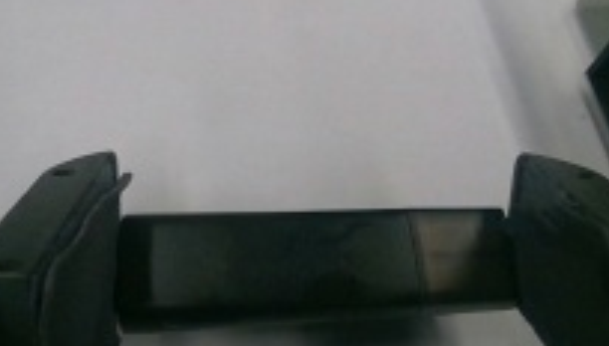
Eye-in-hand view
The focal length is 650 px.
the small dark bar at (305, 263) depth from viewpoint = 3 inches
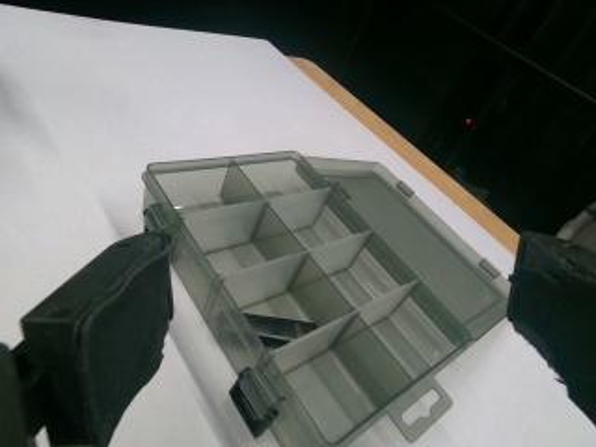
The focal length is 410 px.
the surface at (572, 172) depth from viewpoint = 63 inches
